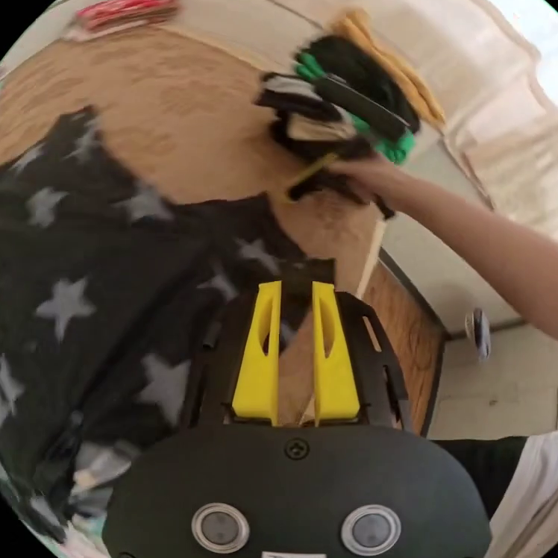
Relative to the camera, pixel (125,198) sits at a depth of 20.3 centimetres.
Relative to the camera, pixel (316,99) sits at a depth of 21.8 centimetres.
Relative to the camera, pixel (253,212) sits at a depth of 27.6 centimetres.
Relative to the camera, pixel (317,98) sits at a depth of 21.7 centimetres.
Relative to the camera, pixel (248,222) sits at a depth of 26.7 centimetres.
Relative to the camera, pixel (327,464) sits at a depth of 4.0 centimetres.
